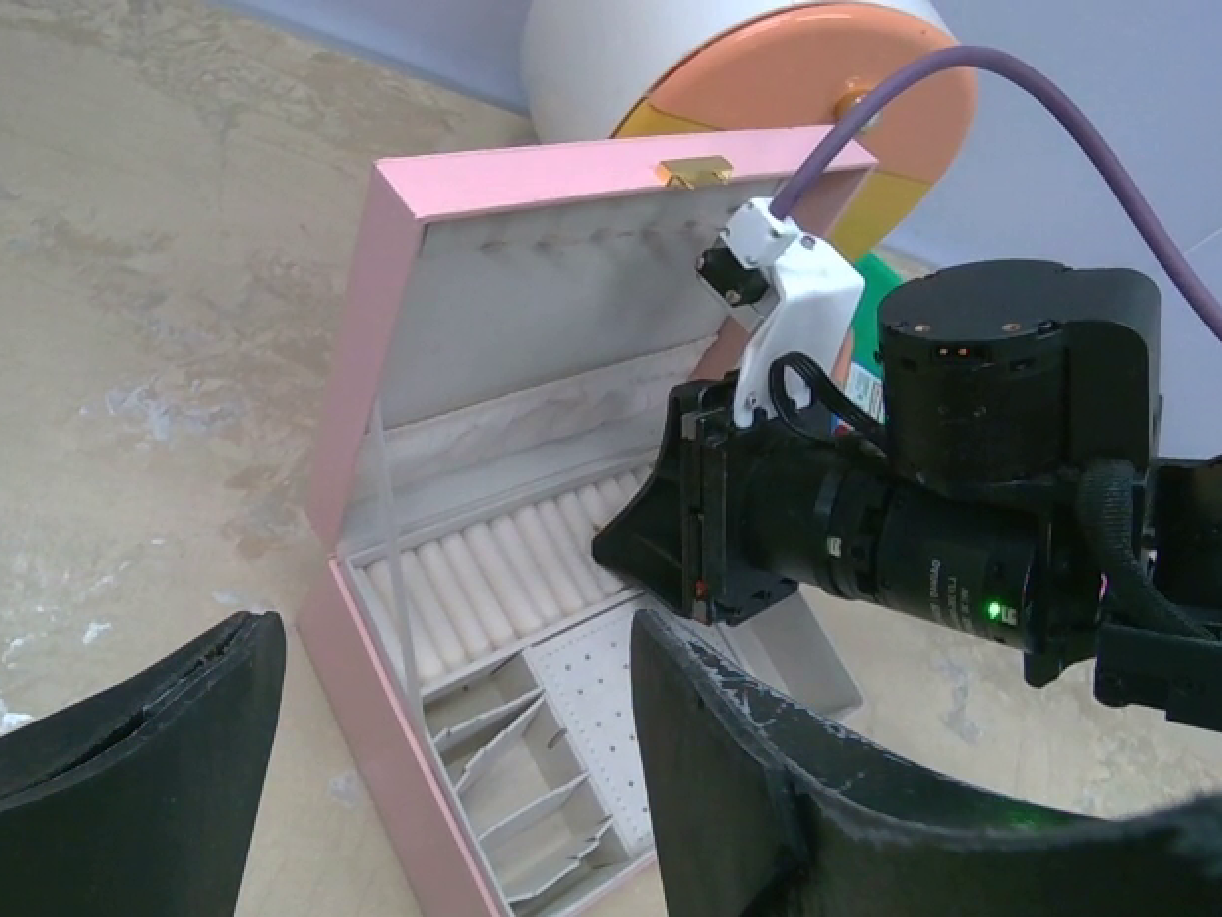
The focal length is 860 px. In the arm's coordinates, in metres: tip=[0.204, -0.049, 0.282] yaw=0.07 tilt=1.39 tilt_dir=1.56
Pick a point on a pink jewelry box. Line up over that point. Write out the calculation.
Pink jewelry box: pixel (536, 312)
Where the gripper would land: (235, 844)
Error right in the image ≈ 0.063 m
Error up in the image ≈ 0.174 m
Image right, in the arm's axes = (cos(yaw), sin(yaw)) = (cos(0.07), sin(0.07)) = (0.998, 0.070)
Image up, in the arm's axes = (-sin(yaw), cos(yaw)) = (-0.070, 0.998)
Move = error right × image right + error up × image up = 0.063 × (0.998, 0.070) + 0.174 × (-0.070, 0.998) = (0.051, 0.178) m
Goal = tip + move = (0.204, -0.049) + (0.051, 0.178) = (0.255, 0.129) m
Length of the move = √(0.051² + 0.178²) = 0.185 m
Lined up before the move (within 0.02 m)? 0.185 ≥ 0.02, so no
